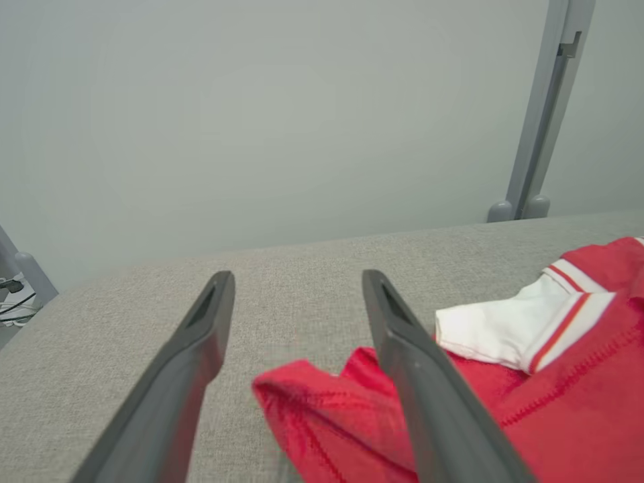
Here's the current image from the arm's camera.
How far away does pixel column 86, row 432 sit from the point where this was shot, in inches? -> 7.3
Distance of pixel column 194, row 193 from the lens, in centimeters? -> 55.3
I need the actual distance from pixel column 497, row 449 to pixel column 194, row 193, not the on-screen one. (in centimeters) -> 56.7
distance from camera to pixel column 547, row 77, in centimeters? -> 49.0
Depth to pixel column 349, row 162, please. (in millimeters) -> 540
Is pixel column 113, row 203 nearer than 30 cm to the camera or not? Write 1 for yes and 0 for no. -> 0
